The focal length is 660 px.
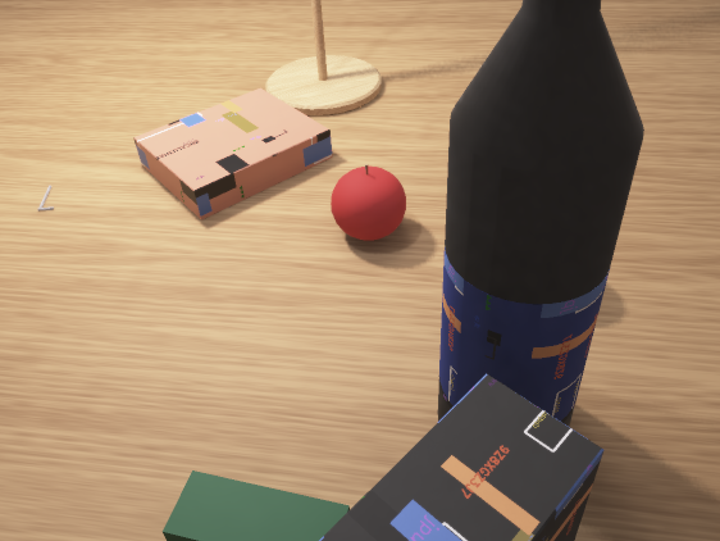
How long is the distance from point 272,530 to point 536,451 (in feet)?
0.619

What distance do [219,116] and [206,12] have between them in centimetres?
43.7

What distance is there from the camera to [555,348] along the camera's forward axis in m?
0.350

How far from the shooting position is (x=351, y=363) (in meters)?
0.504

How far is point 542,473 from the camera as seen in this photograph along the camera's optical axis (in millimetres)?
255

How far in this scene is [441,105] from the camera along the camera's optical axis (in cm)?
79.4

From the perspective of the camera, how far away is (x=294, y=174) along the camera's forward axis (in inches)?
27.36

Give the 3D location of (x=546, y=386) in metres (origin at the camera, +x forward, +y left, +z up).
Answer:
(0.371, -0.104, -0.064)

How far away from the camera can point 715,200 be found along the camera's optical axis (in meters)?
0.629

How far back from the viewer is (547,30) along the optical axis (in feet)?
0.858

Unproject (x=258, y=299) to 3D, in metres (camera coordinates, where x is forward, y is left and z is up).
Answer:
(0.561, 0.087, -0.024)

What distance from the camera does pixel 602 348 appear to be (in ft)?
1.652

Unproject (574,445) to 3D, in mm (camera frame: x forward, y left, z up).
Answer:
(263, -84, -68)

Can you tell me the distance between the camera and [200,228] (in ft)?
2.089
